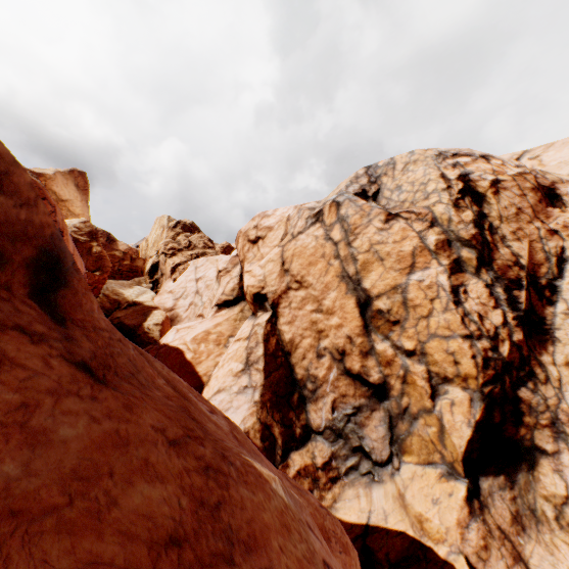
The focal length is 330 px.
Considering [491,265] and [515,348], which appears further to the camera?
[491,265]

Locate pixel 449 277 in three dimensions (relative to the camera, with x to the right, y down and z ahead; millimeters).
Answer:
(7932, -356, 15842)

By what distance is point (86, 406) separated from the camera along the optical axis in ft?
6.59

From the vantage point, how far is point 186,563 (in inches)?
66.4

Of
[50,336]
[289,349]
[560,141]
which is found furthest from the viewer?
[560,141]

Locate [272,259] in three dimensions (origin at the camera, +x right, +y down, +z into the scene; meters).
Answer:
(-0.80, -1.62, 21.30)

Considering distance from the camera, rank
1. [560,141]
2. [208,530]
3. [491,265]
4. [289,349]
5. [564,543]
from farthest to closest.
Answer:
1. [560,141]
2. [289,349]
3. [491,265]
4. [564,543]
5. [208,530]

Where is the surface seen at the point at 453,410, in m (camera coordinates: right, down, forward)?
(7.17, 5.33, 14.20)

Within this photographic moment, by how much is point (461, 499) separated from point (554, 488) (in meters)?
3.69

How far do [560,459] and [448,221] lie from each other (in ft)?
36.1

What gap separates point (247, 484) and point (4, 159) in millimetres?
2836

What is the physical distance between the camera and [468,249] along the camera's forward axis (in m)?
16.3

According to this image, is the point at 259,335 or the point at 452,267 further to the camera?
the point at 259,335

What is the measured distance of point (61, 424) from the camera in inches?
70.1

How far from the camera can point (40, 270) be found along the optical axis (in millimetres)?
2262

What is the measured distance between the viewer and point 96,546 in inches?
56.7

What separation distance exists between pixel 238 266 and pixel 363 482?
18.8 metres

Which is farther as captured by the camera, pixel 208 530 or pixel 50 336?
pixel 50 336

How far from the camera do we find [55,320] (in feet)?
7.53

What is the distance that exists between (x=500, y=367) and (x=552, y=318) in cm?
439

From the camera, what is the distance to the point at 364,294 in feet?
57.2

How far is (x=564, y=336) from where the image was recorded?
15.2 m

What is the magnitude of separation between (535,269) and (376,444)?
11902mm
